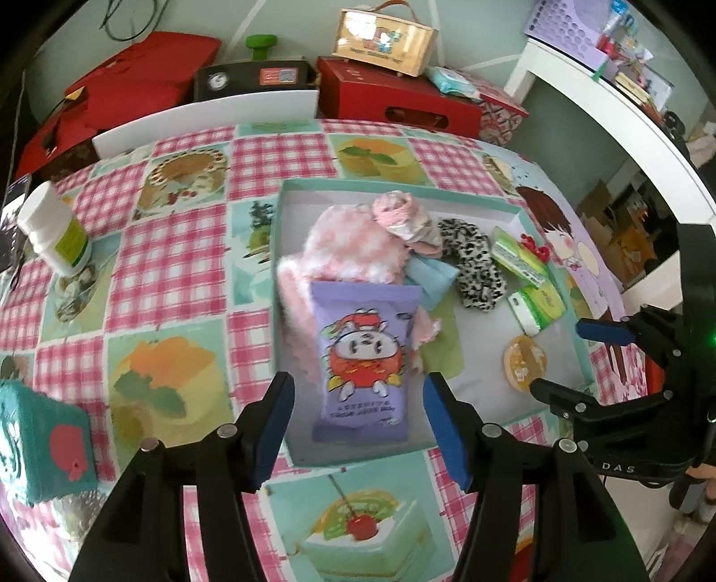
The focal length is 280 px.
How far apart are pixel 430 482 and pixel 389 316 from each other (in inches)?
4.99

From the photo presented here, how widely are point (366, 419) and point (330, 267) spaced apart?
0.095 metres

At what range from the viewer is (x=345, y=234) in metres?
0.176

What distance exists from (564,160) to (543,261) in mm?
1177

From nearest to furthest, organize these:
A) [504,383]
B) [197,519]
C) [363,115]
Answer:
[197,519] < [504,383] < [363,115]

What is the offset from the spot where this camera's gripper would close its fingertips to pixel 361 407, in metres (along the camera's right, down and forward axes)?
(0.003, 0.025, 0.028)

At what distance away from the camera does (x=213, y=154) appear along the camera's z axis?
266mm

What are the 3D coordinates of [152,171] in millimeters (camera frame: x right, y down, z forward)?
(-255, -171, 241)

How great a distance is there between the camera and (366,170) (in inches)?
11.68

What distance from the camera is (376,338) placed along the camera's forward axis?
0.483 ft

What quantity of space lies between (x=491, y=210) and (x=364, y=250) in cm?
21.5

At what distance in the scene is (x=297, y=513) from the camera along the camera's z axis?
0.142 metres

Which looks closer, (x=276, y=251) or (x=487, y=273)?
(x=276, y=251)

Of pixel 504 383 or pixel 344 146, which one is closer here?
pixel 504 383

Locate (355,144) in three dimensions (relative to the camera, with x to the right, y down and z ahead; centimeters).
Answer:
(-0.1, -21.5, 31.8)

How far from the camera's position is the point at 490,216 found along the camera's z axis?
0.977 ft

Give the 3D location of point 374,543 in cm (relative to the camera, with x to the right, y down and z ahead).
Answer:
(1.2, 16.2, 13.8)

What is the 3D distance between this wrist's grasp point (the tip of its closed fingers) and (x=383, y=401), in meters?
0.041

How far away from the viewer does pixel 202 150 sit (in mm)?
267

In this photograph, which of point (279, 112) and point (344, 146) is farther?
point (279, 112)

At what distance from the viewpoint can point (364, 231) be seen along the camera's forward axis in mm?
181

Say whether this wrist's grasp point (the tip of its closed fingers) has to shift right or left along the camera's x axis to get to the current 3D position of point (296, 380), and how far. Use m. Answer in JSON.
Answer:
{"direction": "left", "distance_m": 0.041}

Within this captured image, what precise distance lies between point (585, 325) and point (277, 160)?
0.355 meters

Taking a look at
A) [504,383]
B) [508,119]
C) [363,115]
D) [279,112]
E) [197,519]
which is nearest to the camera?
[197,519]

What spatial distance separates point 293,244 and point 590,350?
36.0 cm

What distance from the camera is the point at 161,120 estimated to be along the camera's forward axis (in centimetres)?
27.2

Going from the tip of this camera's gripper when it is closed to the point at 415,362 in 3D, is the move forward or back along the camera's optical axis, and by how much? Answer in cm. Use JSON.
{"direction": "forward", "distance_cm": 3.9}
